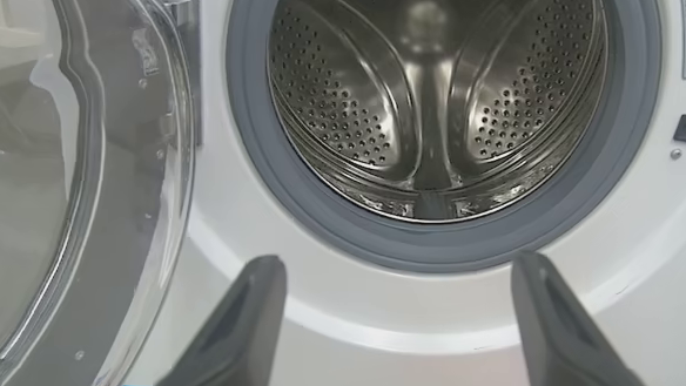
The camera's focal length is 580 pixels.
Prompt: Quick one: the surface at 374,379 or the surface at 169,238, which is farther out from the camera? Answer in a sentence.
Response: My answer is the surface at 374,379.

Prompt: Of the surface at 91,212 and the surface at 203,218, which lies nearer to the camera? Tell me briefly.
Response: Closer: the surface at 91,212

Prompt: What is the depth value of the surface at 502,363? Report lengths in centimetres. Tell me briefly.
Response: 52.1 cm.

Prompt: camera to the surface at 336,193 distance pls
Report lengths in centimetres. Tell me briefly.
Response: About 51.4 cm.

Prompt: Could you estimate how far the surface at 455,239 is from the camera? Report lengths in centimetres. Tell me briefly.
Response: Depth: 50.6 cm.

